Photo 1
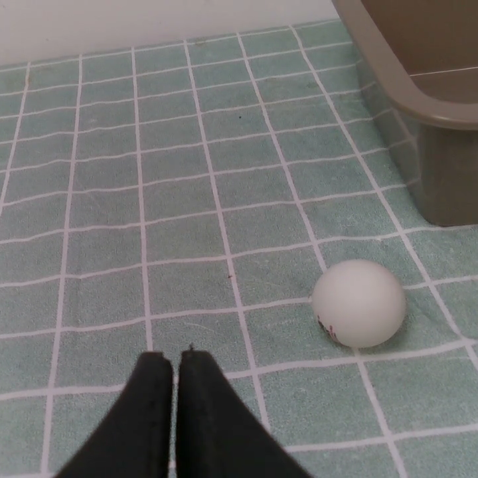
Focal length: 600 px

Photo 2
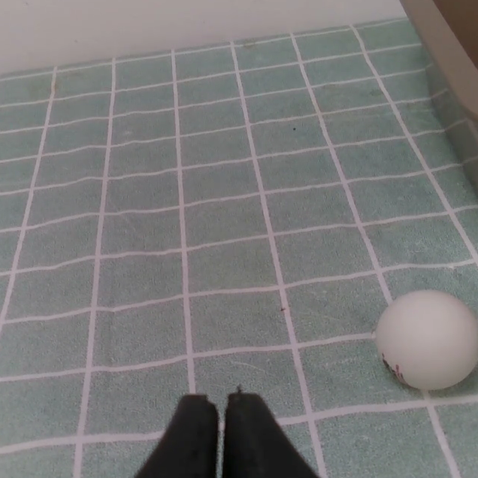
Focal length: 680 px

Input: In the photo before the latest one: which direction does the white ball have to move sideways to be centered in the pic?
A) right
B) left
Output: B) left
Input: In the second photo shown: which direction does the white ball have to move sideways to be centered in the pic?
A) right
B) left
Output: B) left
